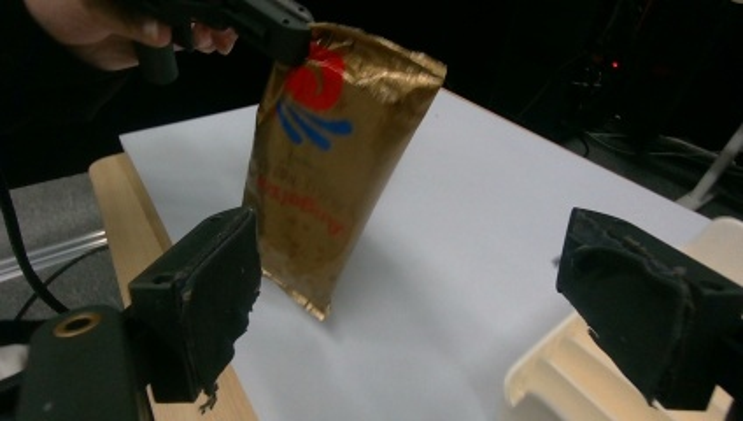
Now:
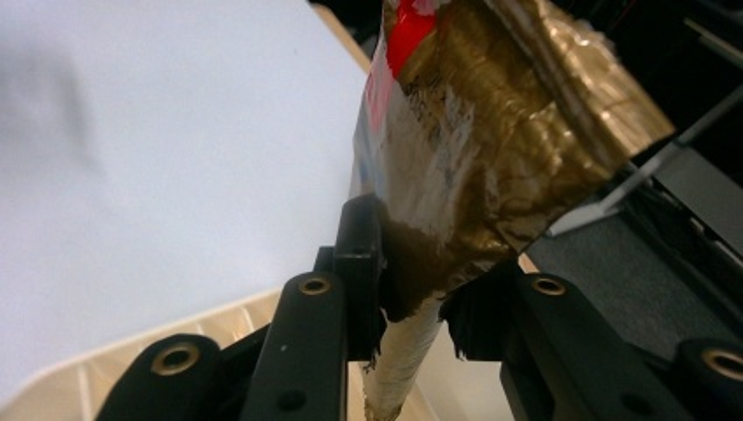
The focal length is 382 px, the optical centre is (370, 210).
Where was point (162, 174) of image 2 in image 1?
[416, 230]
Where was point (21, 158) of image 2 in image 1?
hidden
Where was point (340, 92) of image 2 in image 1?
[493, 137]
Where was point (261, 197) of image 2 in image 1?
[500, 230]
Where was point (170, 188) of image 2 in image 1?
[430, 239]
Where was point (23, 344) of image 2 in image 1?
[420, 378]
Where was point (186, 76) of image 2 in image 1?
hidden
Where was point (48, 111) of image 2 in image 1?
hidden
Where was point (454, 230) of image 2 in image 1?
on the gripper
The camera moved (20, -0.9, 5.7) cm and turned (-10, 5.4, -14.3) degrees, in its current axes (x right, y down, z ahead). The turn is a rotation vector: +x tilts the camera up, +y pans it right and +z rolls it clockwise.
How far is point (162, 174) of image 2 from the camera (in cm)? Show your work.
Match in image 1: (416, 230)
Lens distortion: small
With the camera's turn undone = (416, 230) rotated by (10, -5.4, 14.3) degrees = (382, 170)
Parallax in x = 382 - 162 = 220 px
Pixels from centre = 382 - 370 = 12 px
Depth = (focal length * move right - pixels from centre * move ahead) / parallax = (382 * 20 - 12 * 5.7) / 220 = (7640 - 68.4) / 220 = 7571.6 / 220 = 34.4 cm
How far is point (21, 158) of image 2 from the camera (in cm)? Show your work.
Match in image 1: hidden, so can't triangulate
Depth by eye: about 31.2 cm
